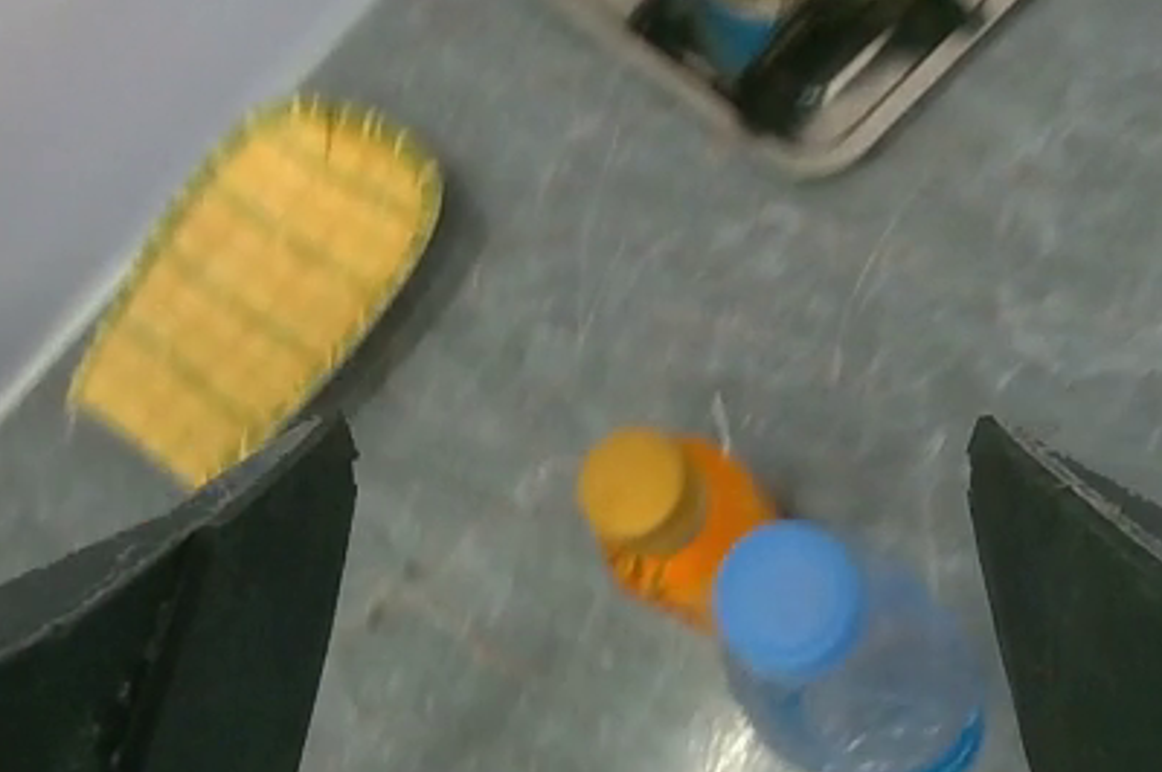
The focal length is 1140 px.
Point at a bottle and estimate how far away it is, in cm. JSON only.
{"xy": [666, 503], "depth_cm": 37.4}
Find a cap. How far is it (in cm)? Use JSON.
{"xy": [788, 584], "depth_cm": 24.7}
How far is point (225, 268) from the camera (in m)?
0.619
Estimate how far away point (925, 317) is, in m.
0.503
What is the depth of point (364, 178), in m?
0.615
